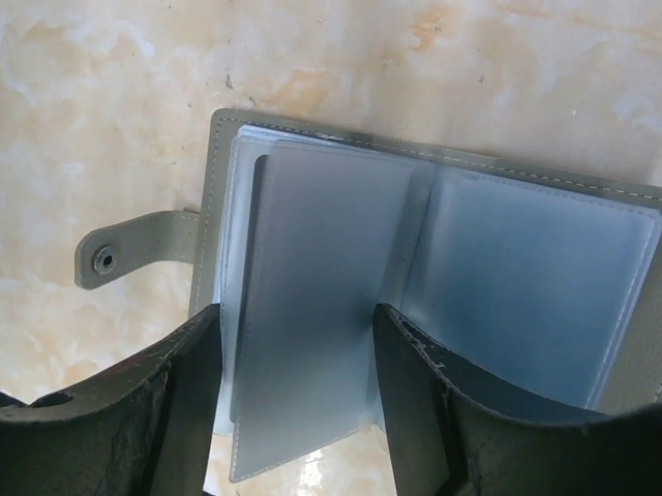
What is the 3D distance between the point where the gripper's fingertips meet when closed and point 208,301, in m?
0.052

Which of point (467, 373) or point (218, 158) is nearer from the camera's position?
point (467, 373)

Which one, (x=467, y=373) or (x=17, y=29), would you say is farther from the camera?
(x=17, y=29)

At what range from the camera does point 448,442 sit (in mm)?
73

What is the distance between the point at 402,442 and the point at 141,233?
4.45 inches

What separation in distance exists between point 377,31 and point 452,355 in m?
0.106

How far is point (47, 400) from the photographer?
70 millimetres

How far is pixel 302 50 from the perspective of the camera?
0.153m

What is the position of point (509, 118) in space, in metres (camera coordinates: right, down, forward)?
(0.056, -0.041, 0.142)

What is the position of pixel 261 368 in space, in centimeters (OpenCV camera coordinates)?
(-2.0, 3.5, 12.7)

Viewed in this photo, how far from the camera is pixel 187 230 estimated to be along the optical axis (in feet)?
0.582

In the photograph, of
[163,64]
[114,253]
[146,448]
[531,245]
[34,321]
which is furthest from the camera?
[34,321]

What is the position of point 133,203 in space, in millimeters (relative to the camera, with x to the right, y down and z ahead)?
(-82, -19, 182)

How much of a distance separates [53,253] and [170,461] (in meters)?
0.154

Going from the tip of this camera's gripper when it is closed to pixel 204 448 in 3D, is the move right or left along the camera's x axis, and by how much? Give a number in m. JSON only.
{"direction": "left", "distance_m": 0.022}

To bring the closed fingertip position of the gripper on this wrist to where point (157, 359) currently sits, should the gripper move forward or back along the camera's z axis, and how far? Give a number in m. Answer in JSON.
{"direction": "back", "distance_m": 0.056}

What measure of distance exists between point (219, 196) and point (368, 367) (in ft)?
0.277

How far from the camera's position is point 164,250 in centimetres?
17.7

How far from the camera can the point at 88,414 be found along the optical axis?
59 mm

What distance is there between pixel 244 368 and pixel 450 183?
83 mm

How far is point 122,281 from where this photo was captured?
0.191 m

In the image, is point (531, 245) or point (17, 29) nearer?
point (531, 245)

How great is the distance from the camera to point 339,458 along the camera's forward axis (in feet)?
0.593

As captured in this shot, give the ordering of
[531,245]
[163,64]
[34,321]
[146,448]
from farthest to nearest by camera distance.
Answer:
1. [34,321]
2. [163,64]
3. [531,245]
4. [146,448]

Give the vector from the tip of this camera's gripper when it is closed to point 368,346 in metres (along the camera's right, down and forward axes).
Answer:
(0.023, 0.012, 0.003)

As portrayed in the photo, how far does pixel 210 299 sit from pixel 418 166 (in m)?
0.097

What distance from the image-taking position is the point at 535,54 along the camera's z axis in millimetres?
137
